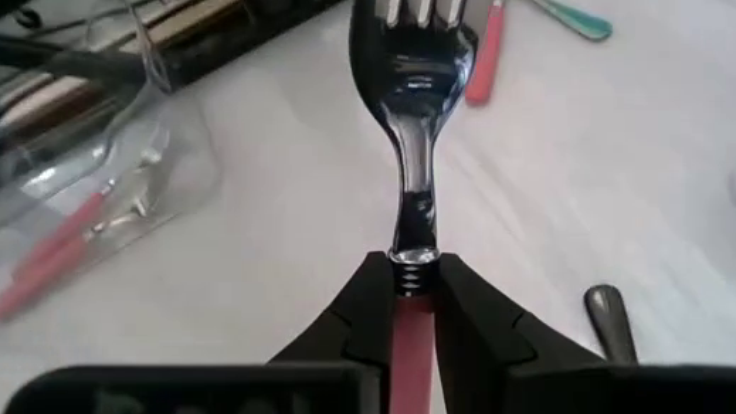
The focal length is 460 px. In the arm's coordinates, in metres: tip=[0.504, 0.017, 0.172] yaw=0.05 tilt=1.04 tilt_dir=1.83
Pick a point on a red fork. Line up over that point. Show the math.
Red fork: at (409, 124)
Where the gripper would land: (412, 273)
Offset right in the picture ≈ 0.006 m
Offset up in the picture ≈ 0.025 m
Picture right, in the arm's axes = (cos(yaw), sin(yaw)) = (cos(0.05), sin(0.05)) = (0.999, 0.050)
Picture up, in the arm's axes = (-sin(yaw), cos(yaw)) = (-0.050, 0.999)
Move = offset right × picture right + offset up × picture up = 0.006 × (0.999, 0.050) + 0.025 × (-0.050, 0.999) = (0.005, 0.025) m
Target = tip + move = (0.504, 0.017) + (0.005, 0.025) = (0.509, 0.042) m
Length of the move = √(0.005² + 0.025²) = 0.025 m
Lined up before the move (within 0.02 m)? 0.025 ≥ 0.02, so no
